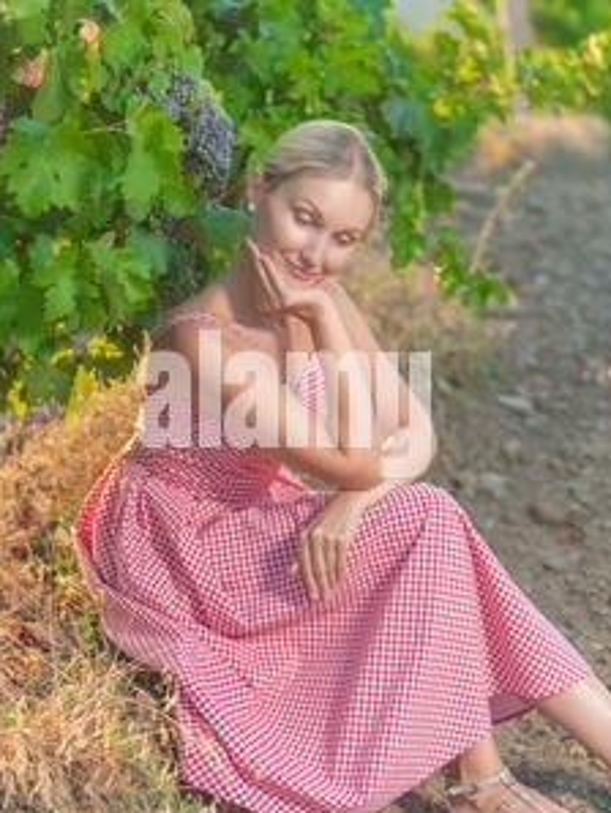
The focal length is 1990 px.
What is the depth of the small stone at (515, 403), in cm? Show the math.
Endpoints: (498, 395), (534, 411)
Actual size: about 11.1 cm
Apparent size = sqrt((534 - 498)^2 + (411 - 395)^2) = 39 px
Distance = focal length * actual size / apparent size = 1990 * 11.1 / 39 = 566.4 cm
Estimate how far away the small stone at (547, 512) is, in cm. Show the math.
Endpoints: (527, 510), (573, 517)
Actual size: about 11.2 cm
Apparent size = sqrt((573 - 527)^2 + (517 - 510)^2) = 47 px
Distance = focal length * actual size / apparent size = 1990 * 11.2 / 47 = 474.2 cm
